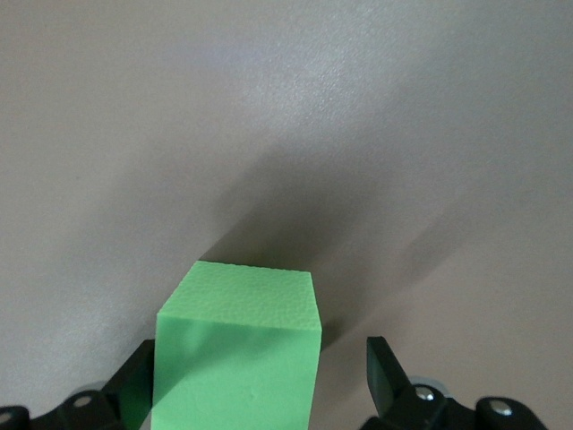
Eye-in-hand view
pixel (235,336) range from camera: 13 cm
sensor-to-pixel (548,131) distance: 17 cm
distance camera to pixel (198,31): 16 cm
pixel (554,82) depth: 17 cm
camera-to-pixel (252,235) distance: 18 cm
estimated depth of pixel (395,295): 19 cm
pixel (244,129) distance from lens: 17 cm
